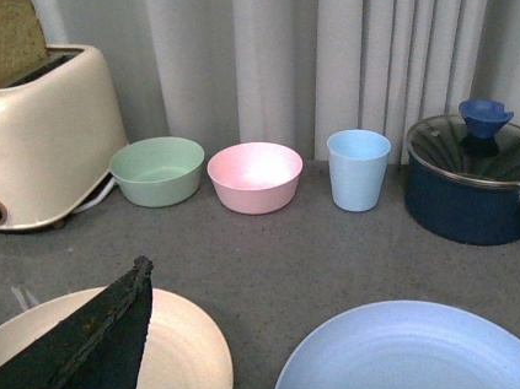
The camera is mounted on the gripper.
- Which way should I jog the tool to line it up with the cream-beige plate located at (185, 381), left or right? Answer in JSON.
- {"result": "left"}
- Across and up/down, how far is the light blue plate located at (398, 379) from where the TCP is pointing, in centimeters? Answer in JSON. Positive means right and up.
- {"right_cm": 6.2, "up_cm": -27.0}
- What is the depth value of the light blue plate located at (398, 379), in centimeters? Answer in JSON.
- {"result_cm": 39.0}
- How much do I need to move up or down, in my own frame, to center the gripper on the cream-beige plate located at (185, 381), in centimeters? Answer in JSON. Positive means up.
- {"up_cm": -26.1}
